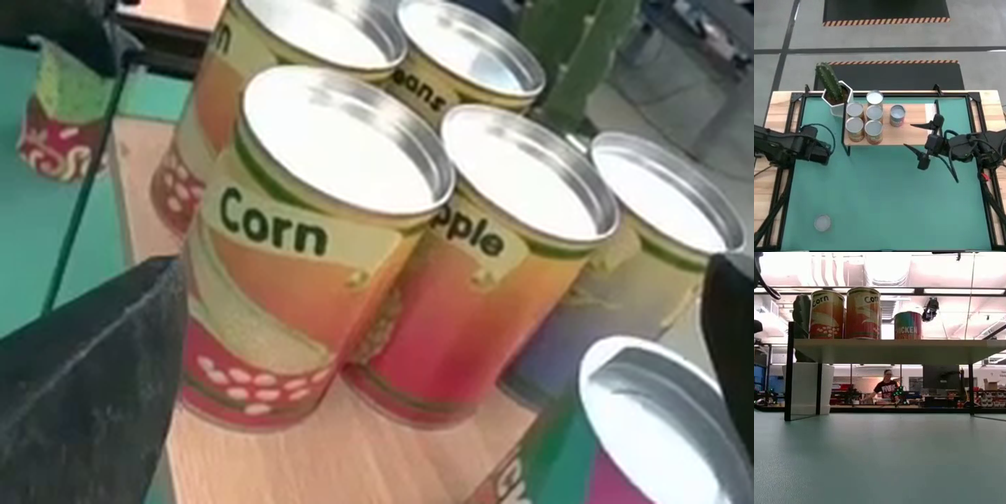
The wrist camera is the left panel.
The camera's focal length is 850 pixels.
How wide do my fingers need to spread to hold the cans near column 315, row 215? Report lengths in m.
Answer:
Something like 0.063 m.
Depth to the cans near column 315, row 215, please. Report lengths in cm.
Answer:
Somewhere near 22.8 cm.
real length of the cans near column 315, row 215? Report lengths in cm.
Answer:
I'd guess 11.8 cm.
